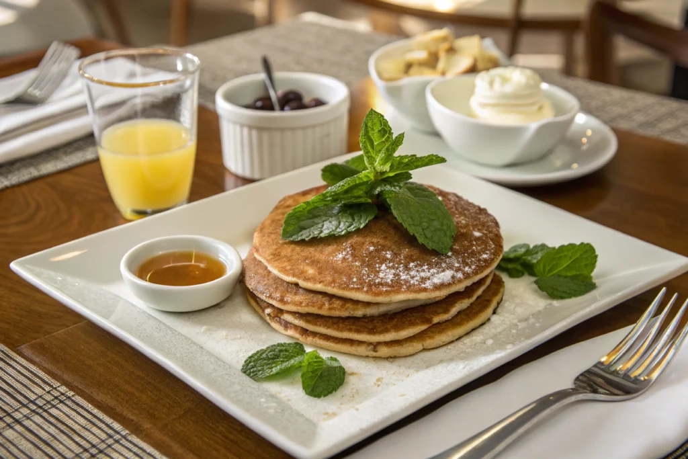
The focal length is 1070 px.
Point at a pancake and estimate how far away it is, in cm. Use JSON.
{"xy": [399, 345], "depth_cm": 52.8}
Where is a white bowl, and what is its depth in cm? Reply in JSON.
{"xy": [496, 135], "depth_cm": 69.1}
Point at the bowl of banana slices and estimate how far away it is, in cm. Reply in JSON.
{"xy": [427, 66], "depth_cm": 78.3}
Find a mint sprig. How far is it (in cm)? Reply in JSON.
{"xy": [373, 191], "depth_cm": 57.3}
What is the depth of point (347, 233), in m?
0.562
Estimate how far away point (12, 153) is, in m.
0.707
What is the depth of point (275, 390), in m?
0.508
